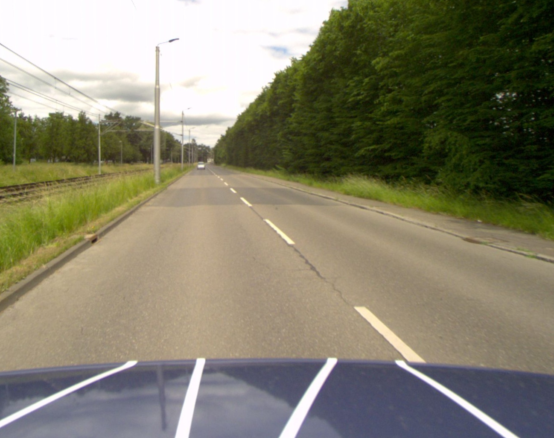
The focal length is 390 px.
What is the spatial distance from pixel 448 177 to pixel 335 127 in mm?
13300

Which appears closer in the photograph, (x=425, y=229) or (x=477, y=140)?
(x=425, y=229)

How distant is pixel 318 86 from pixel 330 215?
19423 mm

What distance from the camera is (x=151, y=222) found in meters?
10.6

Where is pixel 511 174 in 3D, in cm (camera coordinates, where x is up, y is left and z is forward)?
(163, -765, 1487)

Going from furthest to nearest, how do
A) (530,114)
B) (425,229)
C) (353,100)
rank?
(353,100), (530,114), (425,229)

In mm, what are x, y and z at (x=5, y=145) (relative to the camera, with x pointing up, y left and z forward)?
(10130, 39077, 48806)

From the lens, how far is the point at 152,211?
12.6 meters

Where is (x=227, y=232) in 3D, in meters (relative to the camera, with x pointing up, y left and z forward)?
(-0.32, 1.25, 9.24)

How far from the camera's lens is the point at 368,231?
10.2 m

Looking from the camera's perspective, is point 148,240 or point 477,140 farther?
point 477,140

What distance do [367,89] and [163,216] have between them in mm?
14710

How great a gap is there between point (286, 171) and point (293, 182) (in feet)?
34.5

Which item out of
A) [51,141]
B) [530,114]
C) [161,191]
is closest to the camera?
[530,114]

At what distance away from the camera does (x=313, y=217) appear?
1181cm

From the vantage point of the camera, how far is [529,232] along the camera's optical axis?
9.82 m

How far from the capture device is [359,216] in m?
12.6

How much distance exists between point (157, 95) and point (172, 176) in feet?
37.5

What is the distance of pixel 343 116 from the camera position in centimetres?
2566

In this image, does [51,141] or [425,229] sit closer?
[425,229]

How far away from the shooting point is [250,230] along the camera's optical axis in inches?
372

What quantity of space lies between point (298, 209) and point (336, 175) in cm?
1687

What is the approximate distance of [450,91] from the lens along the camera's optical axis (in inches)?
656
